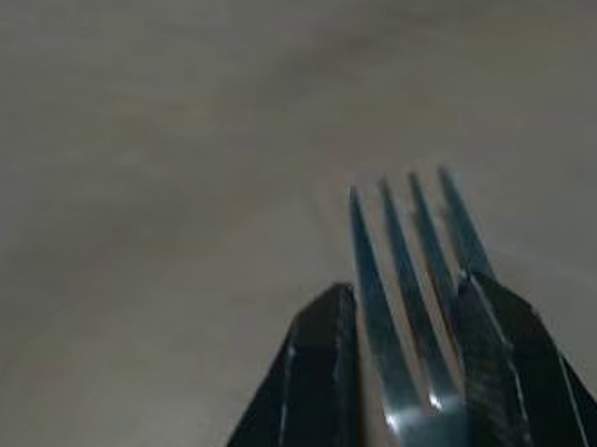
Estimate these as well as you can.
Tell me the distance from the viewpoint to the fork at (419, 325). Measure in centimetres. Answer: approx. 10.7 centimetres
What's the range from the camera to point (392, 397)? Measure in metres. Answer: approx. 0.105 metres
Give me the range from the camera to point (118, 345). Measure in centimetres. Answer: approx. 11.6 centimetres
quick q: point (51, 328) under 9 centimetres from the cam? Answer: no
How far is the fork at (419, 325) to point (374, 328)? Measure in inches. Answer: approx. 0.3 inches
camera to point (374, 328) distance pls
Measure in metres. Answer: approx. 0.109 metres
